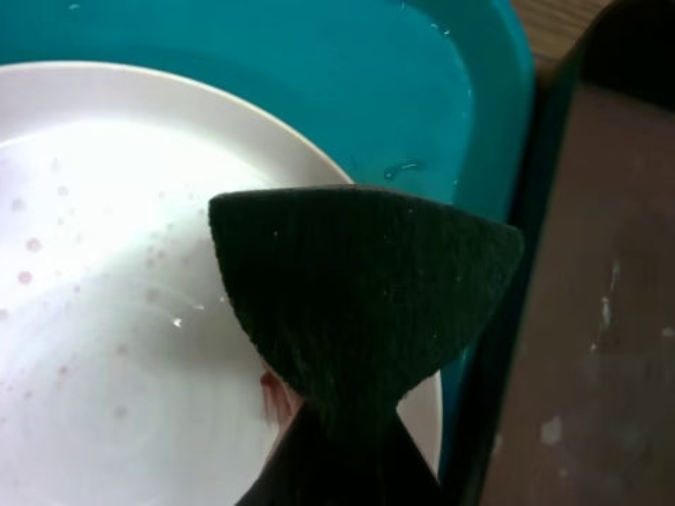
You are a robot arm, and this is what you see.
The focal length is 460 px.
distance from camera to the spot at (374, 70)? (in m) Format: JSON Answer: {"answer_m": 0.151}
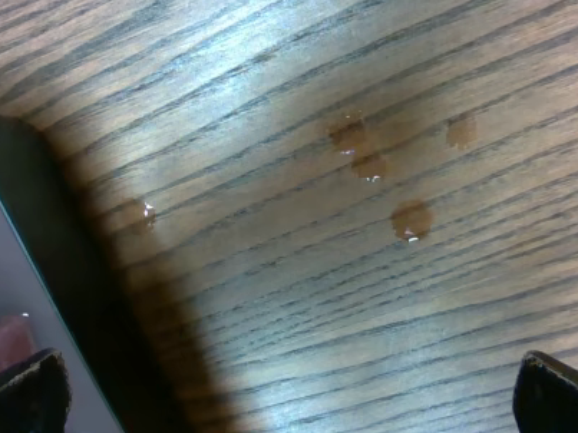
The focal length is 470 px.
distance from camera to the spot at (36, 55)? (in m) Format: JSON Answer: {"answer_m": 0.139}
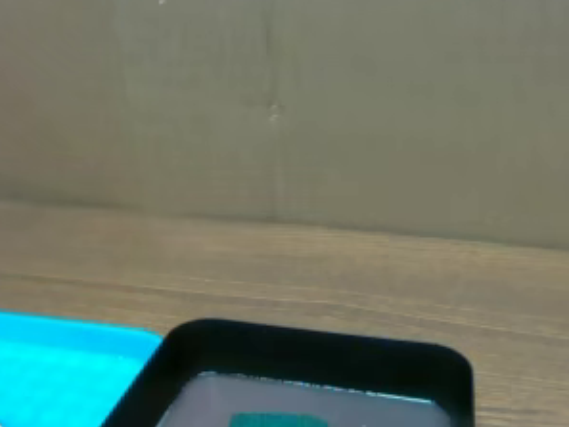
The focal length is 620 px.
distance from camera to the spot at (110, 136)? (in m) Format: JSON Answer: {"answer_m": 0.672}
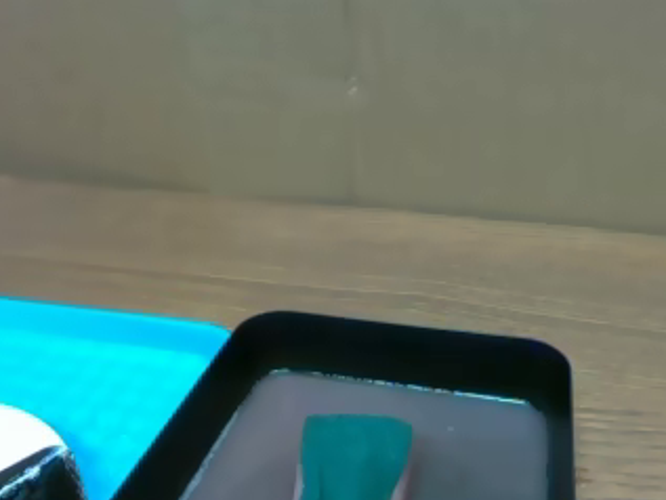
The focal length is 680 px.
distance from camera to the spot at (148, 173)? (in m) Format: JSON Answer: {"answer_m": 0.718}
